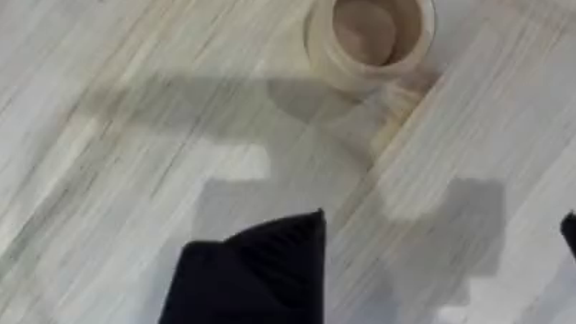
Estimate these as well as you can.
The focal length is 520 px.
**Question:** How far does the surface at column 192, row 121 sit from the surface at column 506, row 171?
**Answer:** 19.3 centimetres.

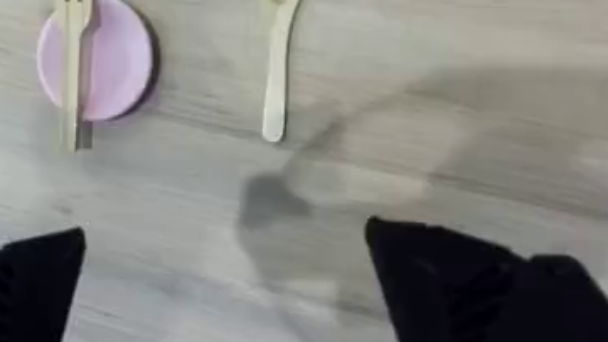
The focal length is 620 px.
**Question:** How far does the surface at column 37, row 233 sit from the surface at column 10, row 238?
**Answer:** 2.2 centimetres.

